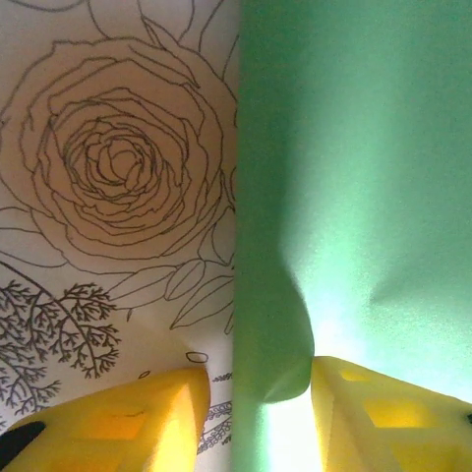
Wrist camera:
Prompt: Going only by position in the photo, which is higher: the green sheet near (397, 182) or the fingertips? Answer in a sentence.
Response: In the photo, the green sheet near (397, 182) appears higher than the fingertips.

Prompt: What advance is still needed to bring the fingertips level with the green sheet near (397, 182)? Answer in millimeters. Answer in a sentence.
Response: Looking down the gripper's axis, the fingertips are behind the green sheet by 9 mm.

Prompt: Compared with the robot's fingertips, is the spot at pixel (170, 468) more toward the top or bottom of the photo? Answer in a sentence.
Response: The spot at pixel (170, 468) is closer to the bottom edge than the robot's fingertips.

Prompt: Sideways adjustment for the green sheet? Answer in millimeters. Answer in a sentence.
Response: The lateral offset of the green sheet from the gripper fingertips is 30 mm to the right.

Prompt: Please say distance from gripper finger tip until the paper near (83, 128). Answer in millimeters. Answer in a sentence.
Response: The distance separating the paper near (83, 128) from the fingertips is 67 mm.

